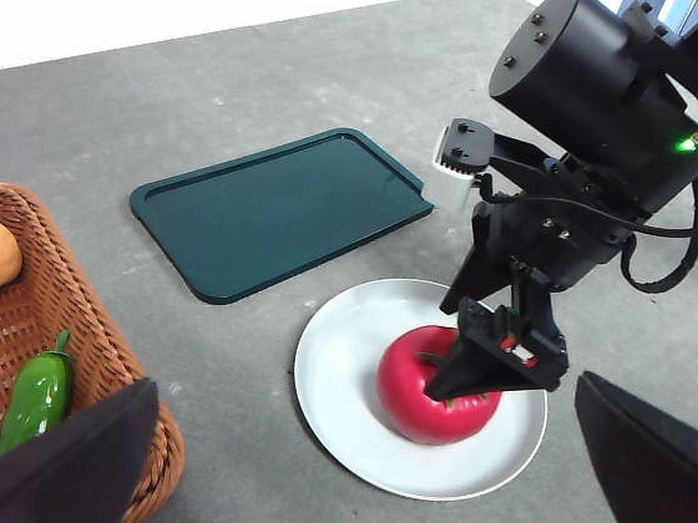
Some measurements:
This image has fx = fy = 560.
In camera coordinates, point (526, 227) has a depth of 33.6 cm.
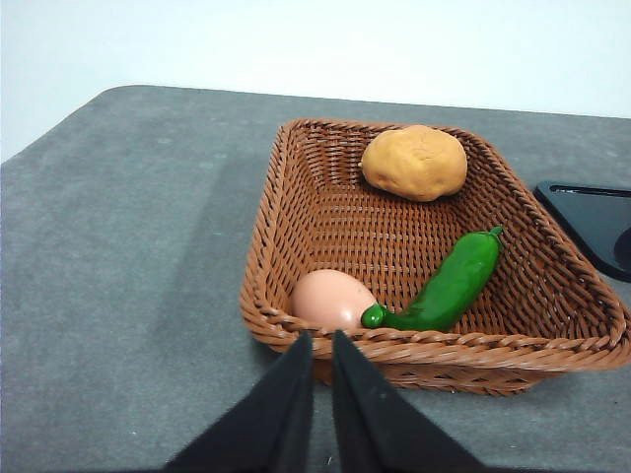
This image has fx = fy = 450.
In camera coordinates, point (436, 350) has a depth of 19.9 cm.
